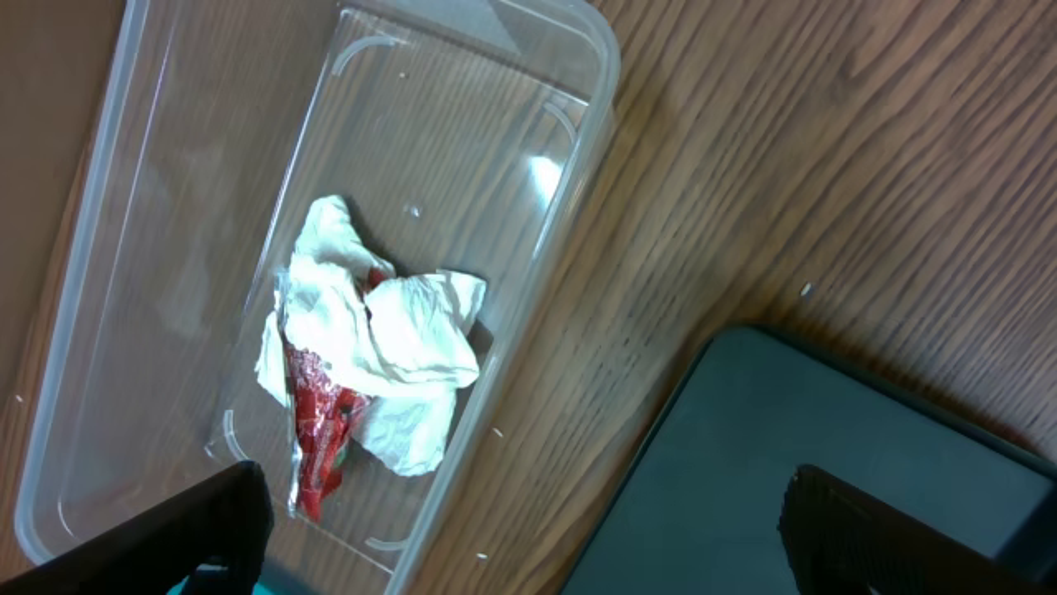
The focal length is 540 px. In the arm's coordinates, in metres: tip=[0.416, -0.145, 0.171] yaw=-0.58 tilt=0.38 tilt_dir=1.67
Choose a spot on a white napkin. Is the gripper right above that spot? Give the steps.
White napkin: at (398, 356)
Going straight down, the gripper lands at: (613, 320)
Error right in the picture ≈ -0.100 m
Error up in the picture ≈ -0.017 m
Picture right, in the arm's axes = (cos(yaw), sin(yaw)) = (cos(-0.58), sin(-0.58)) = (0.836, -0.548)
Picture up, in the arm's axes = (-sin(yaw), cos(yaw)) = (0.548, 0.836)
Move = error right · picture right + error up · picture up = -0.100 · (0.836, -0.548) + (-0.017) · (0.548, 0.836) = (-0.093, 0.041) m
Goal = tip + move = (0.416, -0.145) + (-0.093, 0.041) = (0.323, -0.104) m
Distance to move = √((-0.093)² + 0.041²) = 0.102 m
Lined up (within 0.02 m)? 0.102 ≥ 0.02, so no
